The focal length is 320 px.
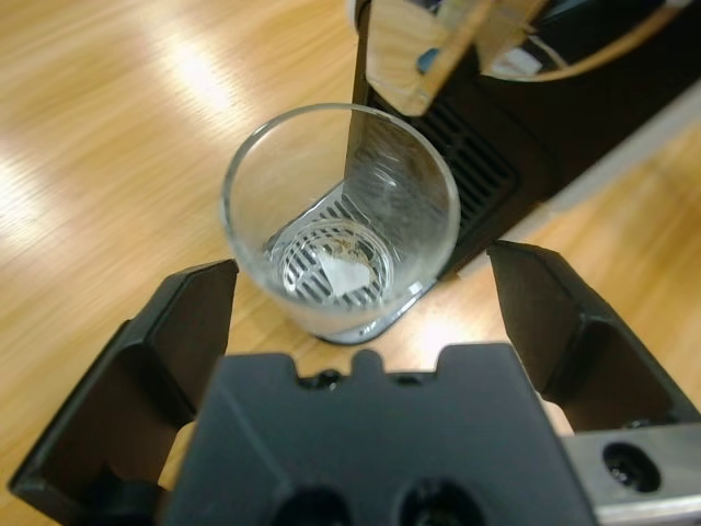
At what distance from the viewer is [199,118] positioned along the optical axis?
0.226 meters

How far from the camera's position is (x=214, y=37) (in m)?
0.249

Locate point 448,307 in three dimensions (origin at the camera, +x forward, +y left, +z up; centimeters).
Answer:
(20.9, -5.8, -1.5)

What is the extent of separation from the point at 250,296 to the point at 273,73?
17.4cm

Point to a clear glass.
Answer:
(341, 220)

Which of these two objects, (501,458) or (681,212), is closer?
(501,458)

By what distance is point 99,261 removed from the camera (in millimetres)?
190

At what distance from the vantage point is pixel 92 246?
0.192 metres

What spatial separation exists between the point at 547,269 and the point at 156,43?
310 mm

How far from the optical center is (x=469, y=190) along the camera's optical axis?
12.3 centimetres

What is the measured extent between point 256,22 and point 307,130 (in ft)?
0.765

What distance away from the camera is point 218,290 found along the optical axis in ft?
0.345

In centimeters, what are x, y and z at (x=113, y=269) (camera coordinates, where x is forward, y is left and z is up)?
(18.9, 14.3, 0.9)

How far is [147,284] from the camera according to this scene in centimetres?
18.9

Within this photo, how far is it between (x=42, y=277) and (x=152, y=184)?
8.2cm

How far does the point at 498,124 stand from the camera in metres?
0.094

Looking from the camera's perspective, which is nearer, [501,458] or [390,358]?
[501,458]

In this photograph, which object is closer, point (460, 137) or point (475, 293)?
point (460, 137)
